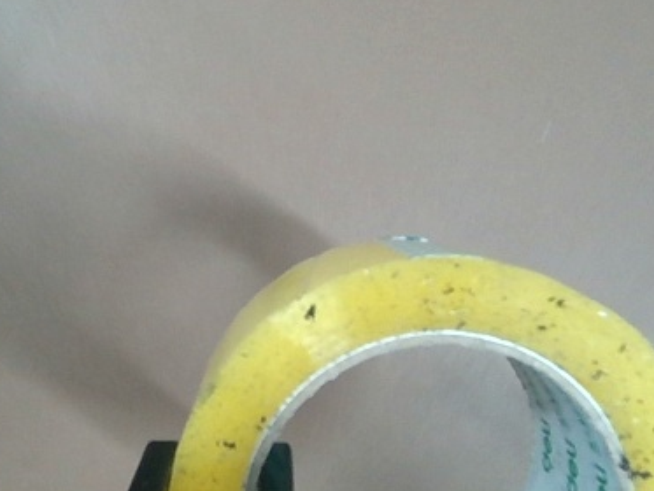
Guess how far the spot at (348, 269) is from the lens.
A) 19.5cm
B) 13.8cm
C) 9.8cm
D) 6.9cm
B)
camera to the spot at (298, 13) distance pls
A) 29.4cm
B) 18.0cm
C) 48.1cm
A)
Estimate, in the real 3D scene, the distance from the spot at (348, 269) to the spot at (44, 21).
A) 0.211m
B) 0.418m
A)
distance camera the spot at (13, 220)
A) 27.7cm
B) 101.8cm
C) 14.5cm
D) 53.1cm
A)
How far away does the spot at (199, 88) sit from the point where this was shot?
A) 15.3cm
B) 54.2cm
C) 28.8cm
C)
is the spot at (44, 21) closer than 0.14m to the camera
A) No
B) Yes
A)
